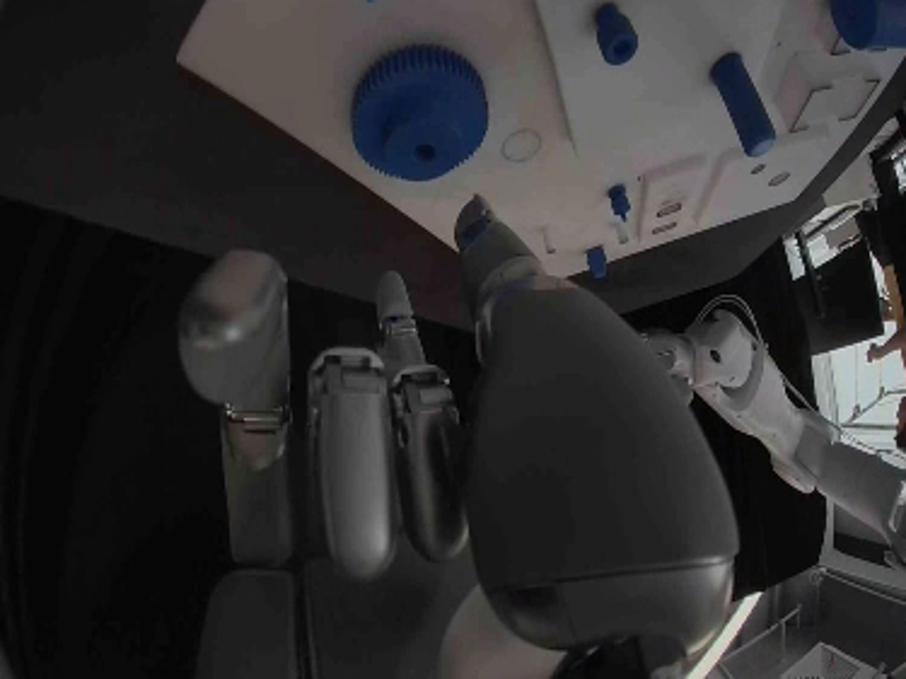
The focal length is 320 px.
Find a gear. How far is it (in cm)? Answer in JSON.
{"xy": [419, 107], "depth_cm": 11.4}
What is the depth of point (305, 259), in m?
0.244
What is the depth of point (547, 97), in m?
0.139
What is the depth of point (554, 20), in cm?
9.0
